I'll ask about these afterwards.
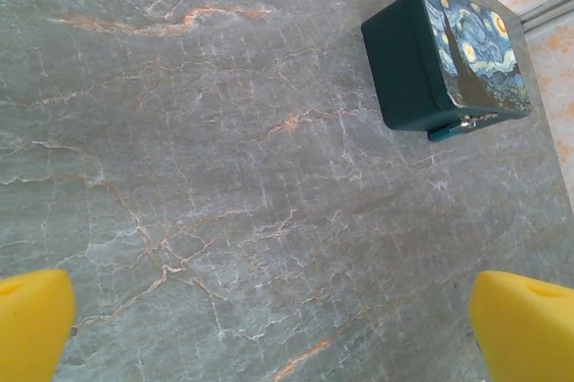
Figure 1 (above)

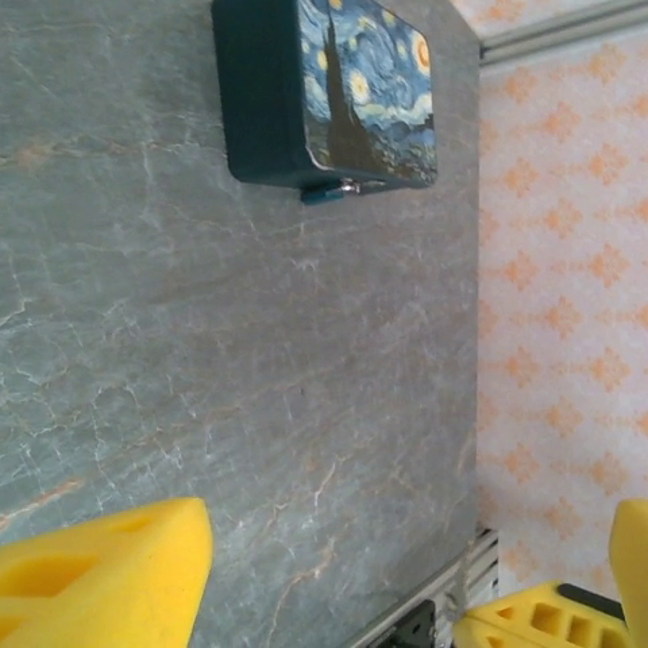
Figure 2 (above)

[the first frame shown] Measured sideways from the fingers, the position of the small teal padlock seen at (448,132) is 18.9 cm right.
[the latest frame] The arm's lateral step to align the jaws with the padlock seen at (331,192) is 6.2 cm left.
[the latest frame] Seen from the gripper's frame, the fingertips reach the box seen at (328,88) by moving 5.3 cm left, 6.1 cm up and 30.2 cm forward.
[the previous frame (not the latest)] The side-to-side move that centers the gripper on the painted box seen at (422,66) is 13.8 cm right.
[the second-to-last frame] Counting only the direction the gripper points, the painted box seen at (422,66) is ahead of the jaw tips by 29.1 cm.
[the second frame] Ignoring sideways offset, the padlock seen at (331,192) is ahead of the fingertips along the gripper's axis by 34.8 cm.
